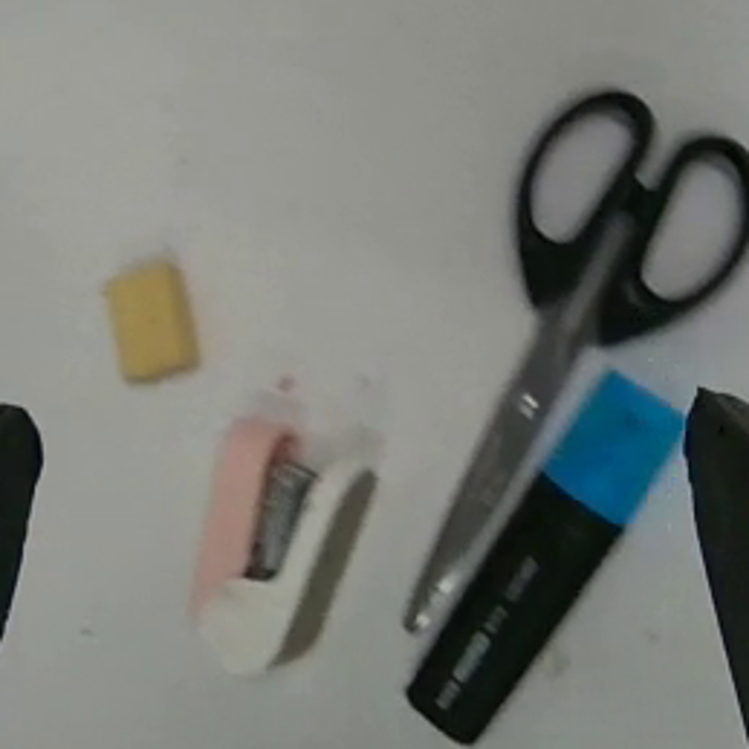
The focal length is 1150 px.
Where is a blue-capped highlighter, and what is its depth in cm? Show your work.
Location: (602, 469)
Opposite edges: (434, 723), (652, 395)
Span in pixels = sqrt((652 - 434)^2 + (723 - 395)^2) = 394 px
True span ≈ 10.4 cm
Depth = focal length * true span / span in pixels = 1150 * 10.4 / 394 = 30.4 cm
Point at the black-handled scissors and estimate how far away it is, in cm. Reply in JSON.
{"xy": [582, 281], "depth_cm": 30.5}
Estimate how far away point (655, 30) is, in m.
0.311
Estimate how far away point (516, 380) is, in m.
0.311
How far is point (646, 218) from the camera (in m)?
0.299
